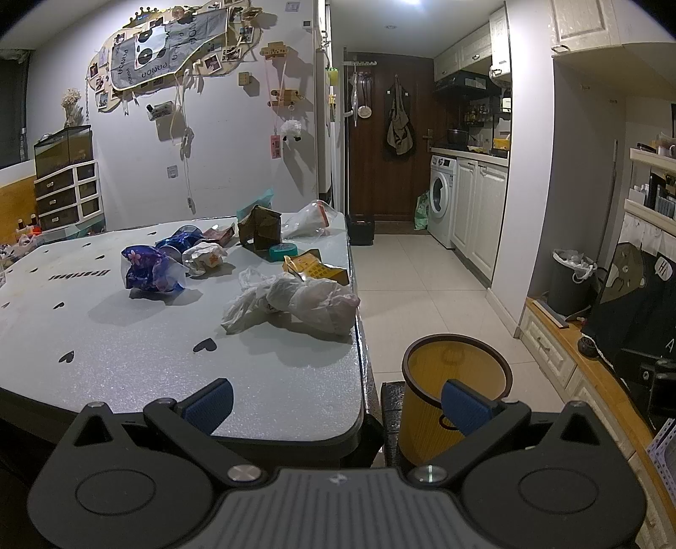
The camera is separated from point (x=414, y=135) by 298.5 centimetres.
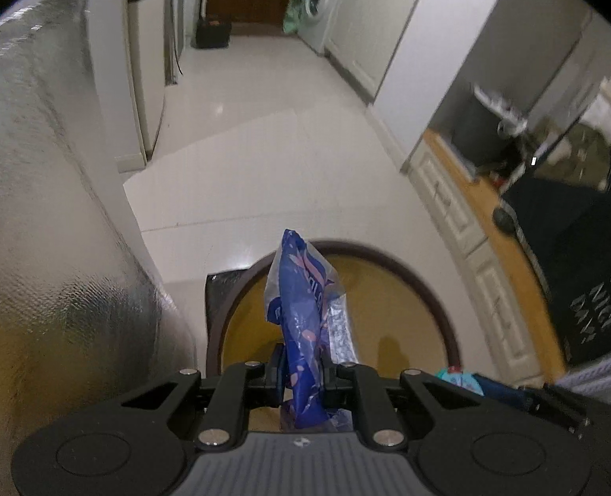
The camera is separated from point (x=358, y=210) by 107.5 centimetres.
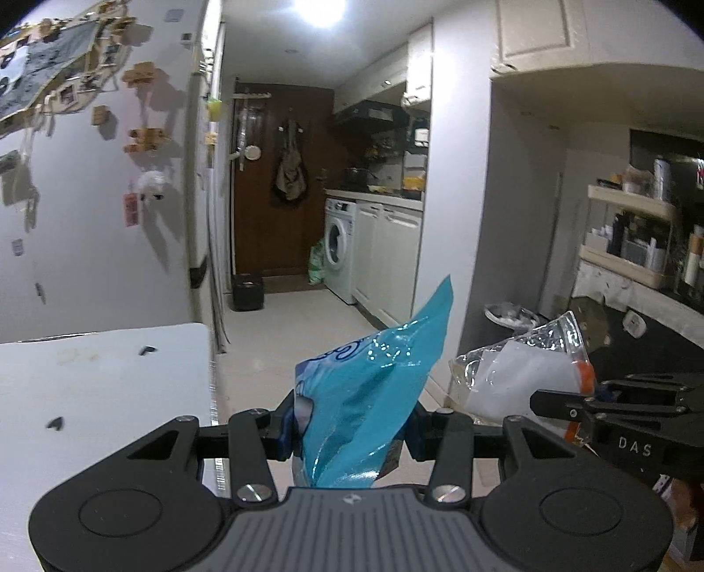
The camera is separated from point (x=453, y=338) by 145.5 centimetres.
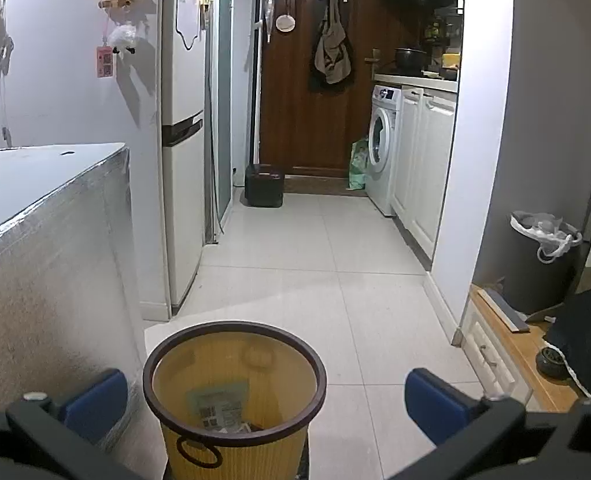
The camera is separated from point (x=314, y=45) by 313.2 centimetres.
